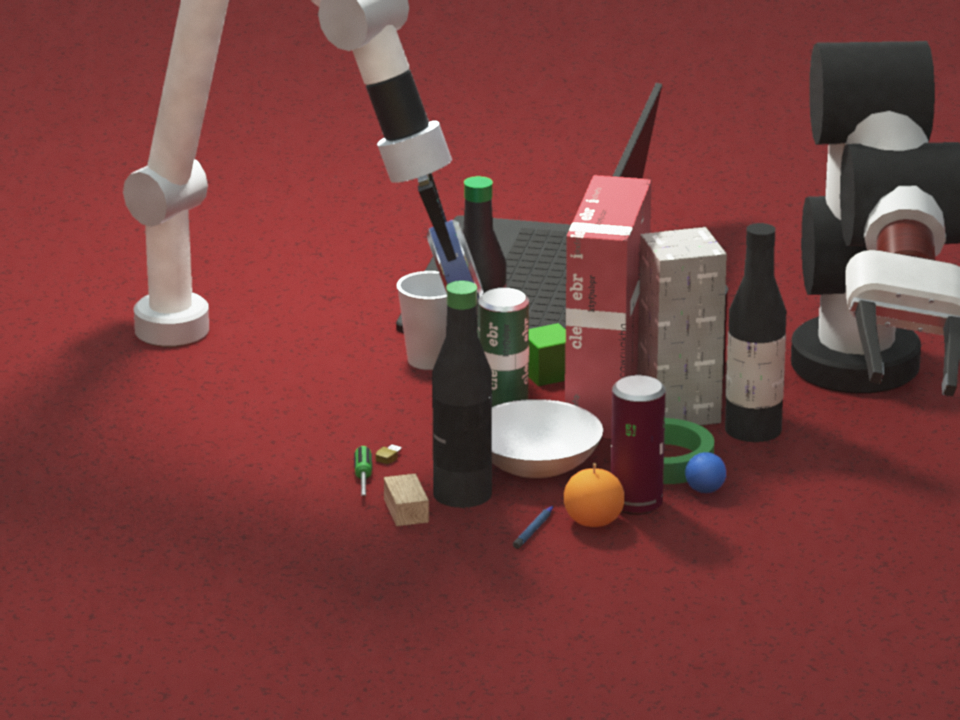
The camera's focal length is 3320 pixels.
What depth would a depth sensor at the camera report for the USB stick at pixel 388,454? Answer: The depth is 3.44 m.
The block at pixel 406,499 is how far from the camera? Answer: The depth is 3.32 m.
What's the spatial distance between the USB stick at pixel 388,454 and the block at pixel 406,499? Answer: approx 0.13 m
Tell me the distance between the cup at pixel 423,317 and the spot at pixel 610,591. Answer: Best guess: 0.52 m.
Give me the range from the camera to the cup at pixel 423,317. Answer: I'd estimate 3.60 m.
What is the Euclidean distance between the spot at pixel 625,469 and the spot at pixel 397,188? Answer: Somewhere around 0.88 m.
If I'm looking through this camera, how far away is the spot at pixel 601,518? Answer: The spot at pixel 601,518 sits about 3.29 m away.
For the log: distance between the spot at pixel 45,290 and the spot at pixel 573,343? Answer: About 0.71 m, straight-line.
